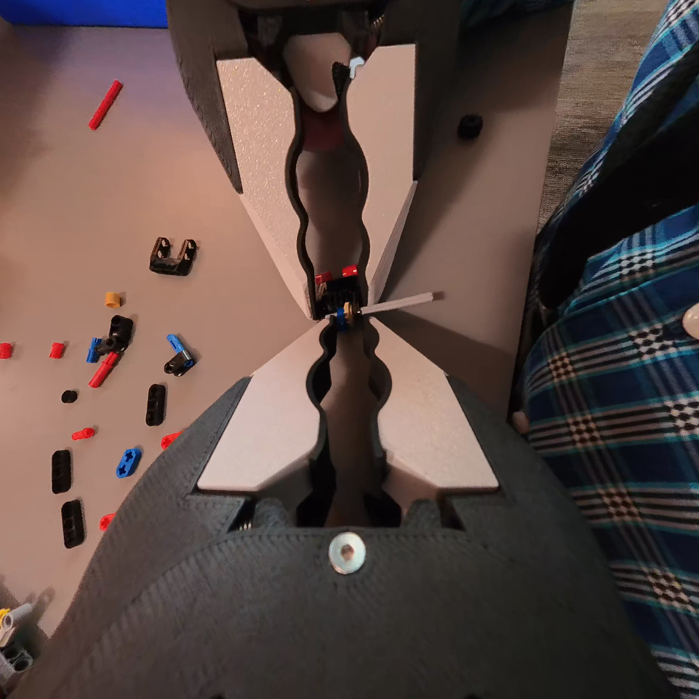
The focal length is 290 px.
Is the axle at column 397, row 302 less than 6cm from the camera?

nope

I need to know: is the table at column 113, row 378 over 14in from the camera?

nope

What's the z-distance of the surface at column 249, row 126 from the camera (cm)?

10.9cm

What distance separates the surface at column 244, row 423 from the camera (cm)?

7.8cm

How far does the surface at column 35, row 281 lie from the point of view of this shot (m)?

0.208m

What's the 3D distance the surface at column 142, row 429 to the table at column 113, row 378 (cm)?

3.9cm

